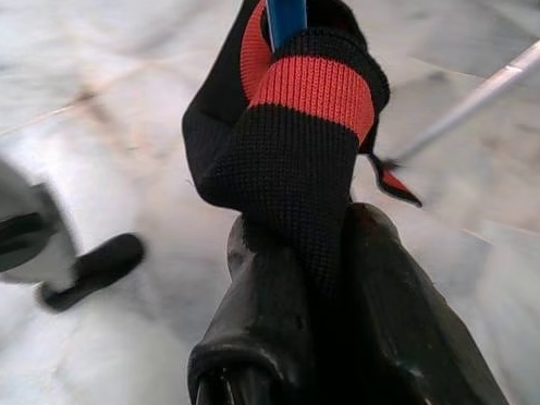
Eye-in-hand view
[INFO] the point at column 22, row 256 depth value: 17 in
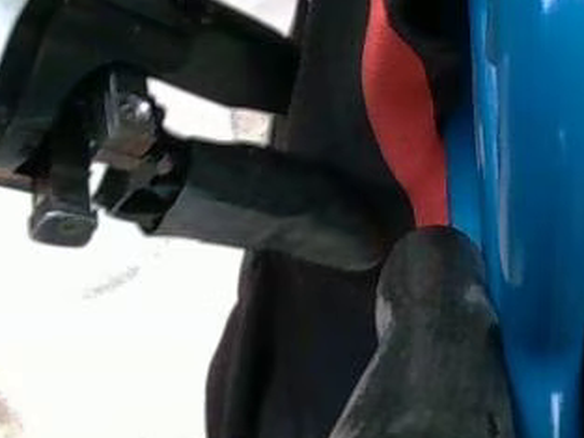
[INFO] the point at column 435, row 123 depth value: 5 in
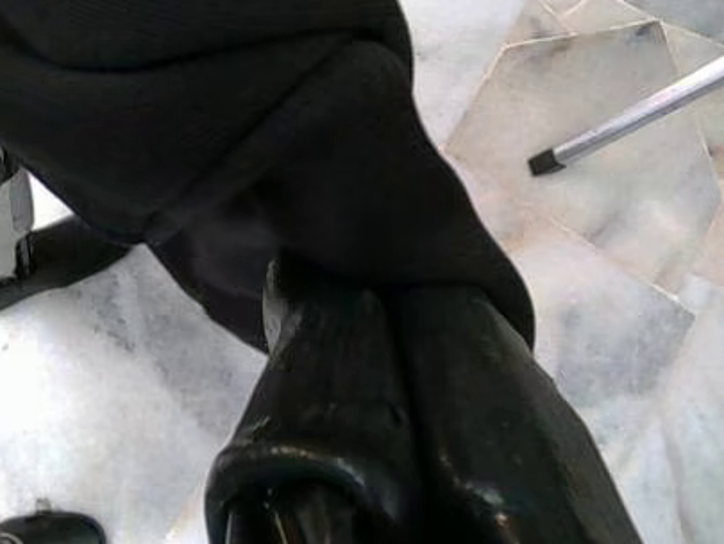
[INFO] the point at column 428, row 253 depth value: 3 in
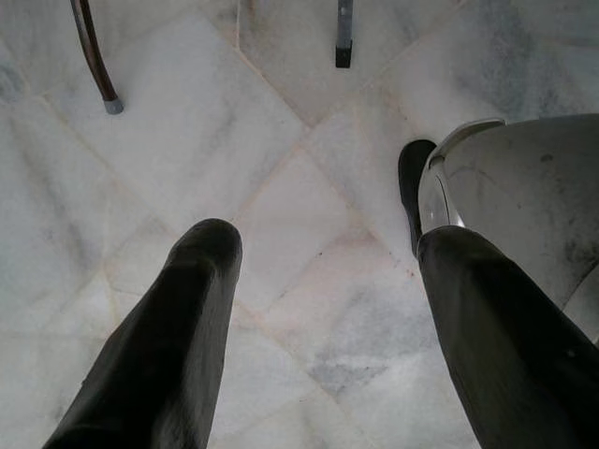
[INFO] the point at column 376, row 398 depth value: 26 in
